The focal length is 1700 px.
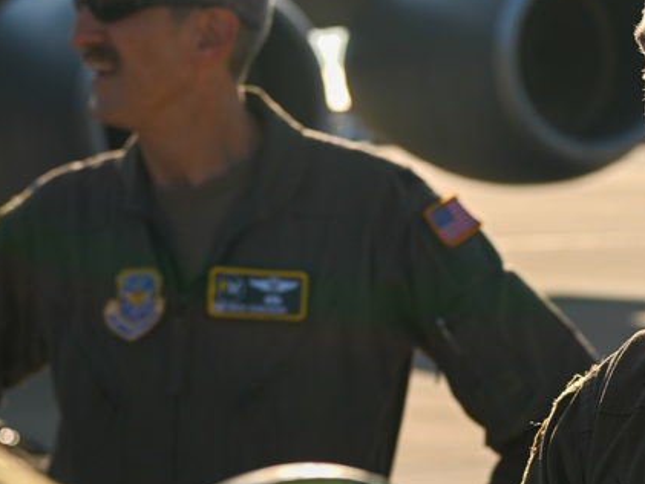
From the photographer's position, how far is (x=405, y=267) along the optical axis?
3357 mm

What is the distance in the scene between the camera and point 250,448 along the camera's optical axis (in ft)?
10.8

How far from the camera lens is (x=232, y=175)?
3572 mm

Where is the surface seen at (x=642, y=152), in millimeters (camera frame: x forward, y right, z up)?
(49542, 9398, 2624)

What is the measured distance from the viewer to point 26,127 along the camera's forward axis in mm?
7909

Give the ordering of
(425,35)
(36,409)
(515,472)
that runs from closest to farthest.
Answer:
1. (515,472)
2. (36,409)
3. (425,35)

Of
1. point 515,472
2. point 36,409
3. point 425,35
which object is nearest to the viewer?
point 515,472

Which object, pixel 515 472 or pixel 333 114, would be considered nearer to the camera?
pixel 515 472

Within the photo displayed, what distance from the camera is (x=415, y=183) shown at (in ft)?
11.3

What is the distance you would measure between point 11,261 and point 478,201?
18235mm

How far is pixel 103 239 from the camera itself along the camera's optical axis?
3473 mm

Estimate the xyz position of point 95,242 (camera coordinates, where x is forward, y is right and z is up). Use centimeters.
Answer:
(347, -46, 0)

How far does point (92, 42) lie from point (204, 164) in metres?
0.43

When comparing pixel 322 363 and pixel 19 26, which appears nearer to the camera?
pixel 322 363

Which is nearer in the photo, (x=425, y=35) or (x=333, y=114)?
(x=333, y=114)

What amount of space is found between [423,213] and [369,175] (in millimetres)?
157

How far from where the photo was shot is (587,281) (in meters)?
11.2

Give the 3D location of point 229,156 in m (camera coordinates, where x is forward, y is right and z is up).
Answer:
(3.60, -0.20, 0.18)

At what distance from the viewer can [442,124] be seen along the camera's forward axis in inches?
378

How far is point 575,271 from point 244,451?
8.69 metres

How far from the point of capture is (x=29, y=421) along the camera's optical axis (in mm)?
7210

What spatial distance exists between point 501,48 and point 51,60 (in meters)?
2.56

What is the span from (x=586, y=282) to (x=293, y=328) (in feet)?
26.1
